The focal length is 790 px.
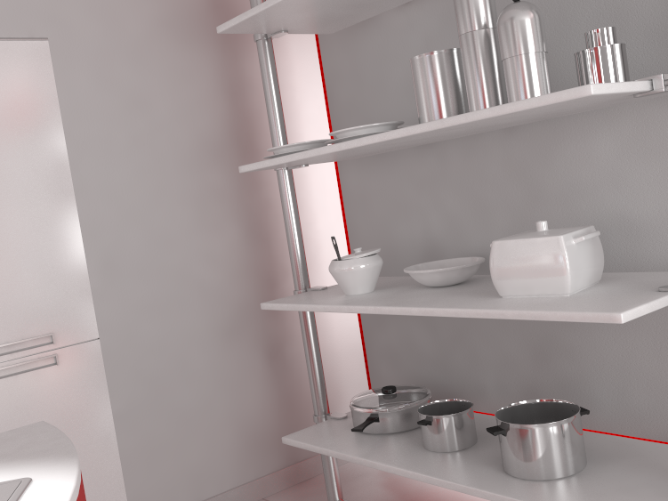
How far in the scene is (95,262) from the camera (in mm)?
3080

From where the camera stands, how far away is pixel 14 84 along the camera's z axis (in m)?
2.91

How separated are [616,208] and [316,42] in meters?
1.92

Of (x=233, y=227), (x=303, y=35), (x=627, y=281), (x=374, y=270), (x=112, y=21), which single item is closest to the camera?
(x=627, y=281)

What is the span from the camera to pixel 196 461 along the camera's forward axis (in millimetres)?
3317

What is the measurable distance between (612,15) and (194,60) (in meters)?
1.79

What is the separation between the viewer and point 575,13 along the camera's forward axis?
2366mm

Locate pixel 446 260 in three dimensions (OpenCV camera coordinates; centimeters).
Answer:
(39, 3, 276)

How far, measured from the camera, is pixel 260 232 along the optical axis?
3557mm

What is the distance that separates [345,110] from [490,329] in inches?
42.7

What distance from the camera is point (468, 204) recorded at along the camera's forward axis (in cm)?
282

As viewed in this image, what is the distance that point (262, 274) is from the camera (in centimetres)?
356

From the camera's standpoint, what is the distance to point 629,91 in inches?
71.5

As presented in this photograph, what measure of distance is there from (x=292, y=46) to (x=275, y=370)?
4.96 feet

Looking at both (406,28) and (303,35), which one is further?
(303,35)

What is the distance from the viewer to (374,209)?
322 centimetres

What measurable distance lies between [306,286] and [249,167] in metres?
0.57

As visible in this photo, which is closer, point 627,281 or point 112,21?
point 627,281

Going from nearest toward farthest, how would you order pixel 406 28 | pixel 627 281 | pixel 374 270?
pixel 627 281 < pixel 374 270 < pixel 406 28

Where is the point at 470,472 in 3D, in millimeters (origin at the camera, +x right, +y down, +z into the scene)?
(398, 651, 2323)

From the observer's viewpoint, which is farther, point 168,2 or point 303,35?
point 303,35

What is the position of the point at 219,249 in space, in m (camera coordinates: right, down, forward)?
(-0.50, 0.00, 3.42)

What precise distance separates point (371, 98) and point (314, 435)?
1319 mm
